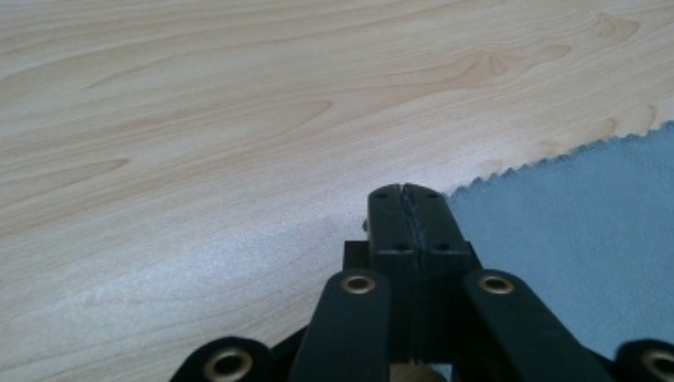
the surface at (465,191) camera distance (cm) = 19
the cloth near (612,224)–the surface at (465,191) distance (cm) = 8
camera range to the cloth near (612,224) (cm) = 19
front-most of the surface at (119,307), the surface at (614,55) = surface at (119,307)
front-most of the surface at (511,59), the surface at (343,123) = surface at (343,123)
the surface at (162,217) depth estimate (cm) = 18
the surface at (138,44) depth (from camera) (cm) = 22
